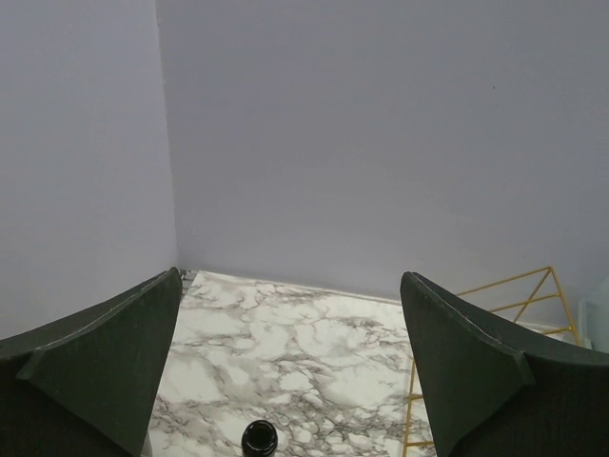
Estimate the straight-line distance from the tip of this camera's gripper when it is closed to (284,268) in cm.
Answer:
72.8

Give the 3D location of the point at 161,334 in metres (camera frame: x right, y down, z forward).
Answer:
(-0.051, 0.035, 0.129)

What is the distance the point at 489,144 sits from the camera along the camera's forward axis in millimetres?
676

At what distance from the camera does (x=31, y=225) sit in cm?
39.8

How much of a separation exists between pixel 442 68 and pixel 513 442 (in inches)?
25.71

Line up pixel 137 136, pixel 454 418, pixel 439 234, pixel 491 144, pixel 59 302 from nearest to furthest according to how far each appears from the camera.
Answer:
pixel 454 418
pixel 59 302
pixel 137 136
pixel 491 144
pixel 439 234

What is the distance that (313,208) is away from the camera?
78.3 cm

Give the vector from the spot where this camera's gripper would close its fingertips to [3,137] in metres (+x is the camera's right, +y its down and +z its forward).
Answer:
(-0.282, -0.109, 0.200)

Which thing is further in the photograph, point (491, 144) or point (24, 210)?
point (491, 144)

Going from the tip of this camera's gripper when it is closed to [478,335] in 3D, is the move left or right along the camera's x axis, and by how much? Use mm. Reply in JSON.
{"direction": "right", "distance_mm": 46}

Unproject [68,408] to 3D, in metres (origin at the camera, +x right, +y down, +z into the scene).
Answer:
(-0.051, 0.038, 0.079)

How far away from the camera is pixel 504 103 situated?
0.635m

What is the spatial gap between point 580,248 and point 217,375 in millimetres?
778

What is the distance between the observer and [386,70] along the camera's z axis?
62.5 centimetres

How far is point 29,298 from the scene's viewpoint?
407mm

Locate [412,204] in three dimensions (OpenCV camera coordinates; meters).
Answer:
(0.213, -0.059, 0.757)

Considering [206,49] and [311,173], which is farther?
[311,173]

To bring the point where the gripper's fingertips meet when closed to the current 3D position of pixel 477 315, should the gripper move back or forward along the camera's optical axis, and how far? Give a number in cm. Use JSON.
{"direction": "back", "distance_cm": 5.2}

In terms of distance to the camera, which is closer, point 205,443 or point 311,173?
point 205,443

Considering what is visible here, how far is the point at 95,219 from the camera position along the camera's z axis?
0.517 m

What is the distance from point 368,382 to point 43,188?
0.591 metres

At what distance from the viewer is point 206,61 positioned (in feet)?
2.106

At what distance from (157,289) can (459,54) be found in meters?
0.640

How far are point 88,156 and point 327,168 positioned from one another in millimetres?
409

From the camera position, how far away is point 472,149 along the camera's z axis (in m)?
0.685

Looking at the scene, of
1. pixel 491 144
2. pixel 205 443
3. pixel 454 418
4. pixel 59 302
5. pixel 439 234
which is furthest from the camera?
pixel 439 234

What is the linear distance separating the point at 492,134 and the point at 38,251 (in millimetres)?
711
